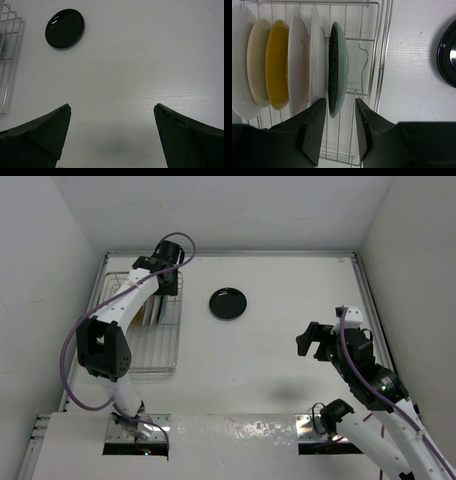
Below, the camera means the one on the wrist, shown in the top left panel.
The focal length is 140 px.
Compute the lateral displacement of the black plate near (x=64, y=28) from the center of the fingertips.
Left 16 cm.

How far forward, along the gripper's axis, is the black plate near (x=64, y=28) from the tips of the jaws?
39 cm.

